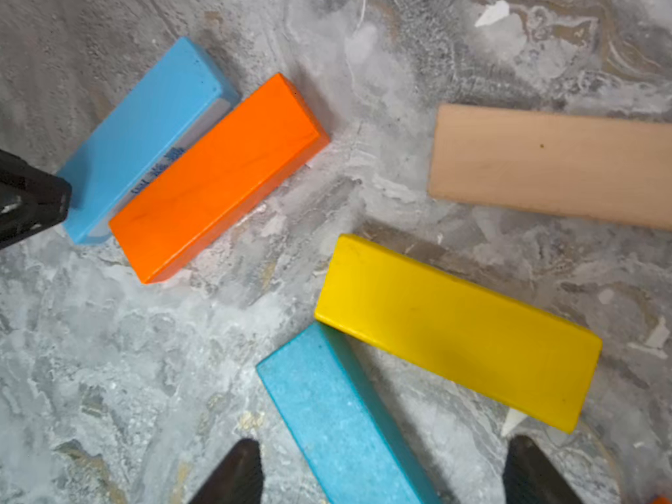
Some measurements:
Ignore everything else; how wide is the short yellow block at (x=472, y=335), in mm? Answer: approx. 30 mm
Find the depth of the short yellow block at (x=472, y=335). I need it in mm. Answer: approx. 145 mm
Length of the short yellow block at (x=472, y=335), in mm? Answer: approx. 91 mm
What width must the gripper clear to close on the bright orange block at (x=270, y=134), in mm? Answer: approx. 31 mm
Okay, the bright orange block at (x=270, y=134) versus the plain tan wood block at (x=594, y=167): which one's closer to the camera? Answer: the plain tan wood block
How far does the bright orange block at (x=270, y=134) extend at its longest, in mm? Answer: approx. 89 mm
